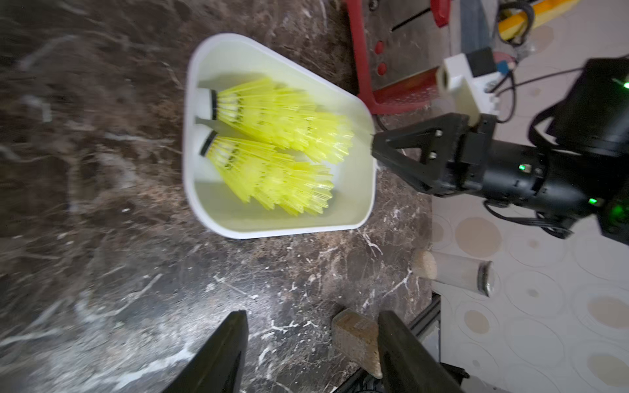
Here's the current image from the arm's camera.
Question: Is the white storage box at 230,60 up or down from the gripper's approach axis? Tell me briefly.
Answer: Move the gripper up.

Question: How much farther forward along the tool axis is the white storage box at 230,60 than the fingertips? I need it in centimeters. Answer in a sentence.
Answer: Ignoring sideways offset, the white storage box at 230,60 is ahead of the fingertips along the gripper's pointing direction by 16.9 cm.

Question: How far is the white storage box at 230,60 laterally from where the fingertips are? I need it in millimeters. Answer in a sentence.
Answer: The lateral offset of the white storage box at 230,60 from the gripper fingertips is 74 mm to the left.

